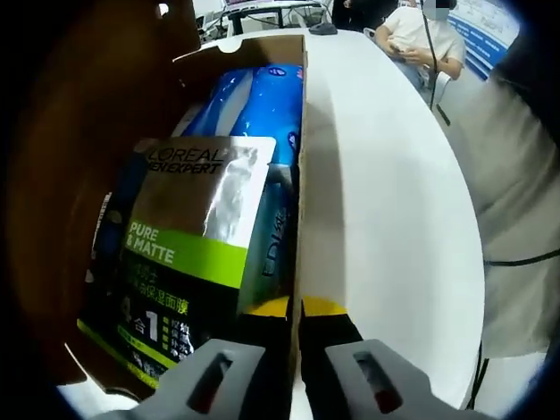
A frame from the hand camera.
Question: Work out how far the open shoe box at column 294, row 130 is from the camera's viewpoint.
Answer: ~11.5cm.

Question: Work out how far the point at column 189, row 238 is from the camera's viewpoint.
Answer: ~7.9cm.

Question: Work out how far the point at column 411, row 201 is from the camera's viewpoint.
Answer: ~13.7cm.

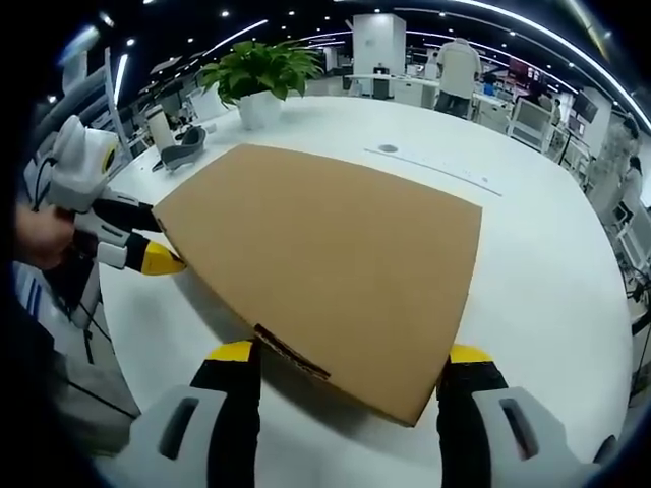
Question: Work out how far the point at column 445, row 288 is from the camera's viewpoint.
Answer: ~9.7cm.

Question: Work out how far the point at column 169, row 268 is from the camera's viewpoint.
Answer: ~14.7cm.

Question: Work out how far the potted plant at column 256, row 76 is from the camera's viewpoint.
Answer: ~41.3cm.

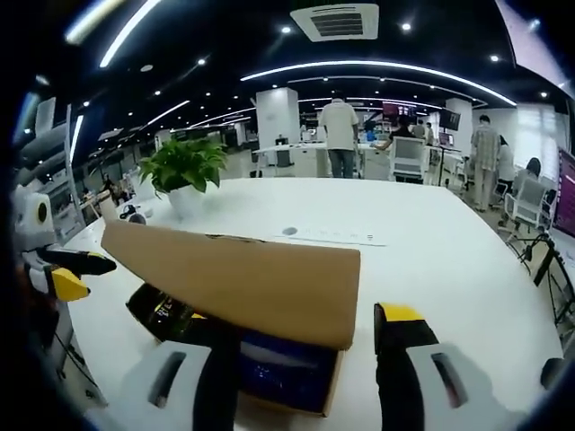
Question: Work out how far the plant at column 184, row 166 is from the camera's viewpoint.
Answer: ~55.4cm.

Question: Work out how far the point at column 367, row 83 is from the camera's viewpoint.
Answer: ~435.8cm.

Question: Work out how far the point at column 195, row 275 is from the camera's viewpoint.
Answer: ~8.2cm.

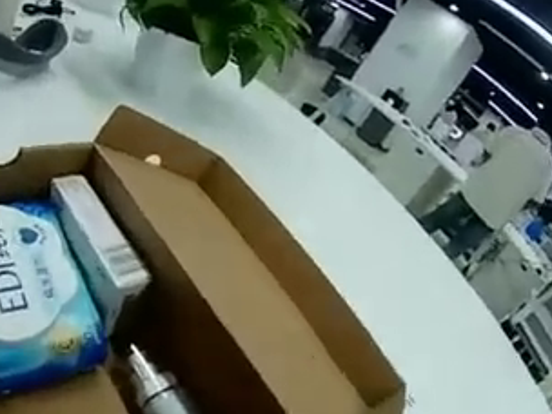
Question: Work out how far the shoe box at column 135, row 389 is from the camera's viewpoint.
Answer: ~21.6cm.

Question: Work out how far the wipes pack at column 20, row 304 is from the camera's viewpoint.
Answer: ~17.3cm.

Question: Work out how far the small carton at column 98, row 233 is from the camera's viewpoint.
Answer: ~24.2cm.

